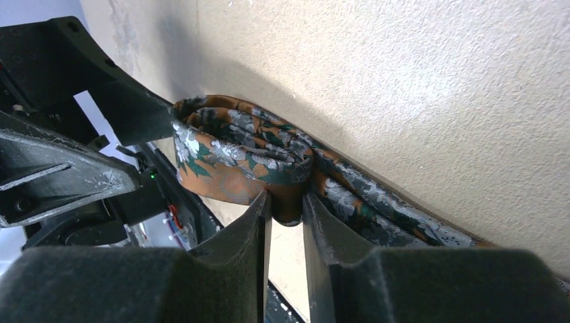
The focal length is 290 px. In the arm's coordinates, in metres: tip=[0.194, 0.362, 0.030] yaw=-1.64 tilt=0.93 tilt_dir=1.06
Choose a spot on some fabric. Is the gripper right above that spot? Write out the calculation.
Fabric: pixel (246, 154)
Spot straight below the gripper: (287, 196)
Gap right in the picture ≈ -0.012 m
Gap up in the picture ≈ 0.024 m
Picture right, in the arm's axes = (cos(yaw), sin(yaw)) = (cos(-1.64), sin(-1.64)) = (-0.069, -0.998)
Picture up, in the arm's axes = (-sin(yaw), cos(yaw)) = (0.998, -0.069)
Move = gap right × picture right + gap up × picture up = -0.012 × (-0.069, -0.998) + 0.024 × (0.998, -0.069) = (0.025, 0.010) m
Target = tip + move = (0.194, 0.362) + (0.025, 0.010) = (0.219, 0.372) m
Distance to move = √(0.025² + 0.010²) = 0.027 m
Lined up (within 0.02 m)? 0.027 ≥ 0.02, so no
